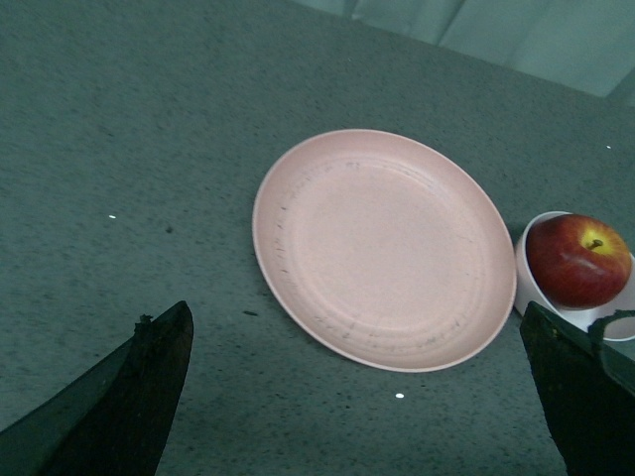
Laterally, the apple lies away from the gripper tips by 0.19 m right.
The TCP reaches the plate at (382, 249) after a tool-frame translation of 0.05 m right, 0.11 m down and 0.22 m forward.
